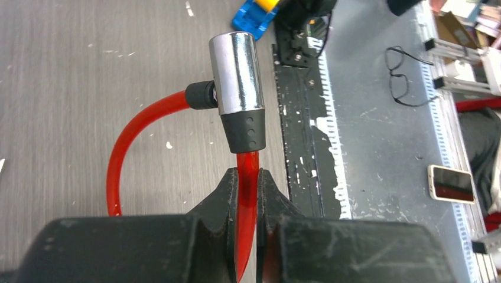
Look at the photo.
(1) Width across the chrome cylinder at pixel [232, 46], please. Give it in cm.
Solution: 2.2 cm
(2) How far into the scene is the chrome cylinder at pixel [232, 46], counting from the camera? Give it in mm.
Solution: 122 mm
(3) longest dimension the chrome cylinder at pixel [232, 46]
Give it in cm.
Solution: 3.8 cm
